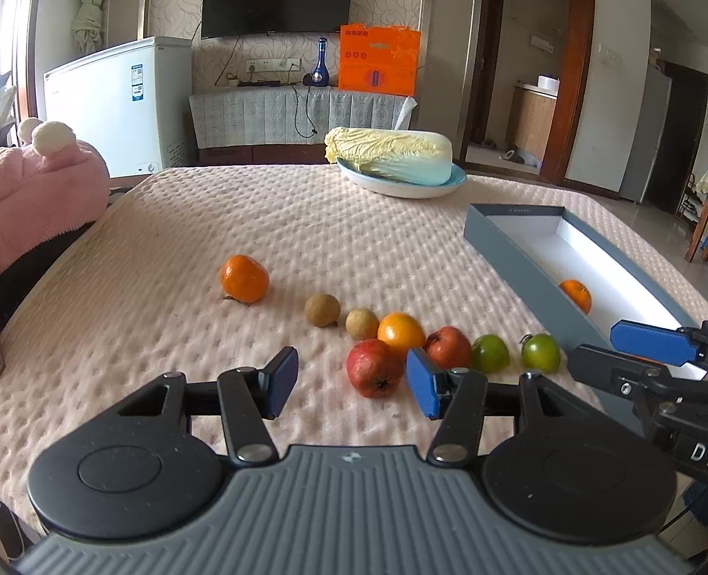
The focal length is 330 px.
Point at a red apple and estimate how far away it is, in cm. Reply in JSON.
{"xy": [375, 368], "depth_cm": 18.3}
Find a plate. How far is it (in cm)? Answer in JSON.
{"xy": [384, 186], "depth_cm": 42.8}
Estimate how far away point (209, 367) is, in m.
0.20
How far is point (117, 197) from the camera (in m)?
0.42
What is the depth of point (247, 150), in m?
1.68
